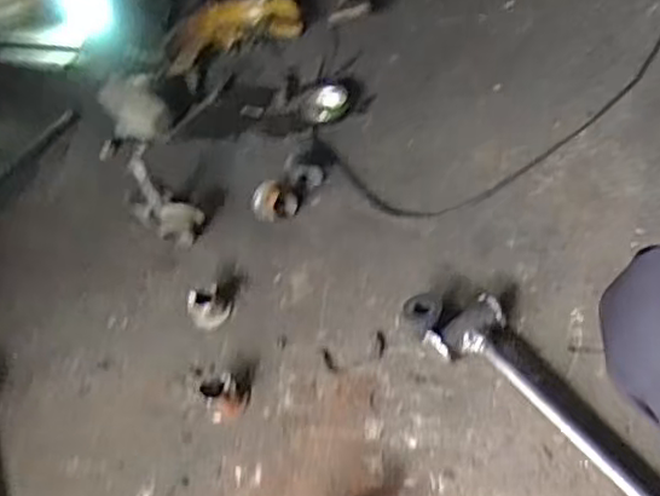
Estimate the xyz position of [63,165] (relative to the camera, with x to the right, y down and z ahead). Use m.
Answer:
(-0.412, -0.125, 1.303)

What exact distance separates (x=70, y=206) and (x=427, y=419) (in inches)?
28.85

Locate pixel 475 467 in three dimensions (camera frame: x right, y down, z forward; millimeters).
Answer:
(163, 246, 798)

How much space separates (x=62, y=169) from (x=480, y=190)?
2.204ft

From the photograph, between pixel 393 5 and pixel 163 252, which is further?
pixel 393 5

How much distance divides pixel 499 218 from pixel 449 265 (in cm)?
11.2

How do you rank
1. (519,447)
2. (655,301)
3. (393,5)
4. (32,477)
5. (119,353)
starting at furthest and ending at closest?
(393,5)
(119,353)
(32,477)
(519,447)
(655,301)

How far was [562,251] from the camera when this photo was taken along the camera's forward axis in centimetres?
100.0

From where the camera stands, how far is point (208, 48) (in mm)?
1522

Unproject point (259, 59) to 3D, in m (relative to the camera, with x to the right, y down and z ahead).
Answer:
(-0.125, -0.360, 1.538)

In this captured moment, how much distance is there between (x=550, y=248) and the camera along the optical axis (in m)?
1.007

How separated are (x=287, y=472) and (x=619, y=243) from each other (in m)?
0.537

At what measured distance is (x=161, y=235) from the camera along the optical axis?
1.145m

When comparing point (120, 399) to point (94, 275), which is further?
point (94, 275)

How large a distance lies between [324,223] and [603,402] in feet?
1.638

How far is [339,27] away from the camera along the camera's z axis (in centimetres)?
148.7

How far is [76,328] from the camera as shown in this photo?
1.075 meters

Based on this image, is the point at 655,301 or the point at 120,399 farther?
the point at 120,399

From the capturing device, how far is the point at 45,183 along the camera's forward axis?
129.3 cm

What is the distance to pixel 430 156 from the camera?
1.176 meters

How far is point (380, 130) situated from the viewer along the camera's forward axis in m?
1.310

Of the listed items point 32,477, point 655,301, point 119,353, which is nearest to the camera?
point 655,301

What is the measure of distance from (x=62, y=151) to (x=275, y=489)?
0.722m
